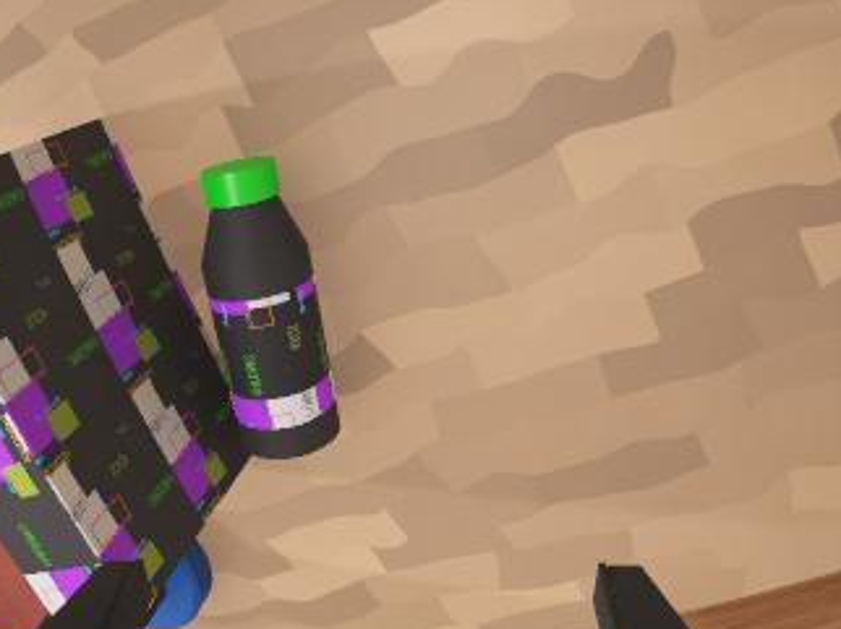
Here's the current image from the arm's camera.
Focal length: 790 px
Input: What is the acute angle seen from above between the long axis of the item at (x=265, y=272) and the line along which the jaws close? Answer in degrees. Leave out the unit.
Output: 84
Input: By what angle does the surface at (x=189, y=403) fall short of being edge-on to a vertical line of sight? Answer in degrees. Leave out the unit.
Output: 0
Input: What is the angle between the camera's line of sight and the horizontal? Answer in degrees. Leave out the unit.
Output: 64
